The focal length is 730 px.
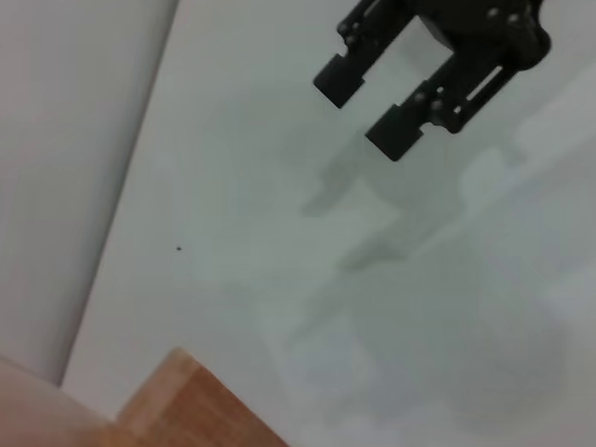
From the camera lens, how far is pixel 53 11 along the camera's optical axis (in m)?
0.477

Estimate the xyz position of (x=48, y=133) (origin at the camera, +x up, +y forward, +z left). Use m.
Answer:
(0.056, 0.467, 0.154)

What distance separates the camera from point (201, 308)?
1.446 ft

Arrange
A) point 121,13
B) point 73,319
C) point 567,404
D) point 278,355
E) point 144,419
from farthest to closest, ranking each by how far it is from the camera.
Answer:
point 121,13 > point 73,319 > point 278,355 > point 567,404 > point 144,419

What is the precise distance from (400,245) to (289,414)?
113 millimetres

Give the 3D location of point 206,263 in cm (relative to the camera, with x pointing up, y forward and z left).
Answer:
(-2.5, 45.8, 5.7)

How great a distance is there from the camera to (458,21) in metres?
0.287

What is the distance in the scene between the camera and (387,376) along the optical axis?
1.245 feet

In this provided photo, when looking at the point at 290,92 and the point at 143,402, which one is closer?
the point at 143,402

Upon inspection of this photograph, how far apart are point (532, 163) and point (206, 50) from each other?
269mm

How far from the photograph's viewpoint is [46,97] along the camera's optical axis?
0.466 m

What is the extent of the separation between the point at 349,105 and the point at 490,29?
8.34 inches

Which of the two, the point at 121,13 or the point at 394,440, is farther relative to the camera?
the point at 121,13

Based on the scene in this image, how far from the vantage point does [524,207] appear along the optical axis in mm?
405

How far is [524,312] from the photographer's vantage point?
374 millimetres

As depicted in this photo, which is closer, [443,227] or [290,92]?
[443,227]

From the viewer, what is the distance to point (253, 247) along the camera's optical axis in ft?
1.484

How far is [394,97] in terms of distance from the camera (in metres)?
0.479

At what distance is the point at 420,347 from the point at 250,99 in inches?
8.96

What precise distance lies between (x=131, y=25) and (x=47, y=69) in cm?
10.1

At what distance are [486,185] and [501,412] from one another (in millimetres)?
133

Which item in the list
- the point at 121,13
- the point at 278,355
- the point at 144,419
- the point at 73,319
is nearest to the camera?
the point at 144,419

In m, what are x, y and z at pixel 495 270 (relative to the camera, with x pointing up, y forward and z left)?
(-0.025, 0.391, -0.105)
